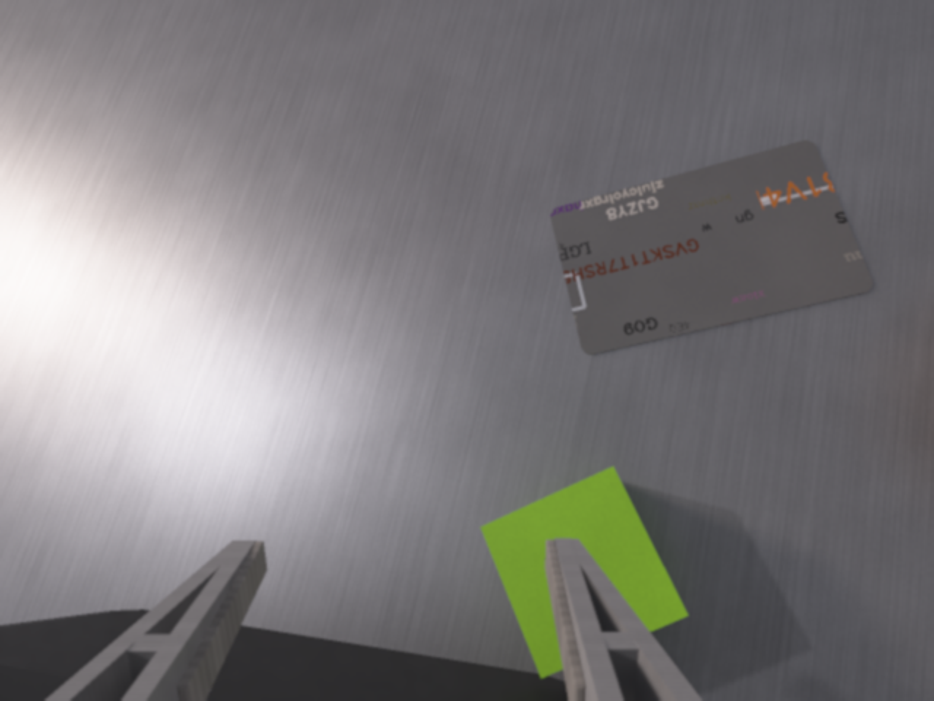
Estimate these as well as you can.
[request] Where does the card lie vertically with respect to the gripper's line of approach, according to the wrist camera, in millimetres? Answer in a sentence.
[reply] Measured in the wrist cam image, the card's vertical distance from the end effector's aim line is 27 mm up.
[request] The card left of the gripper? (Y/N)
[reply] N
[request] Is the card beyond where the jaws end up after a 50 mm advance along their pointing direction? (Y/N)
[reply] Y
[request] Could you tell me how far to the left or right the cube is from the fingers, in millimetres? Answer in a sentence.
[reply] The lateral offset of the cube from the gripper fingertips is 42 mm right.
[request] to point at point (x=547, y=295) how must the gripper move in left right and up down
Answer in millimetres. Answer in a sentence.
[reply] To center point (x=547, y=295) on the tool axis, the gripper moves 35 mm right and 11 mm up.
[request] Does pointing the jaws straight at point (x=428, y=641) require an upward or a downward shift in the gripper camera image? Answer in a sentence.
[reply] Judging by the wrist camera, the tool tip reaches alignment with point (x=428, y=641) by moving down.
